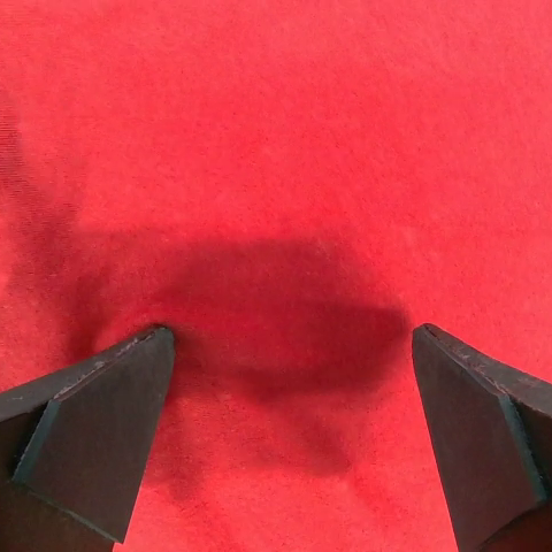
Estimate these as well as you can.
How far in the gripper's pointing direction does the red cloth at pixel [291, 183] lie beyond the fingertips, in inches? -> 1.1 in
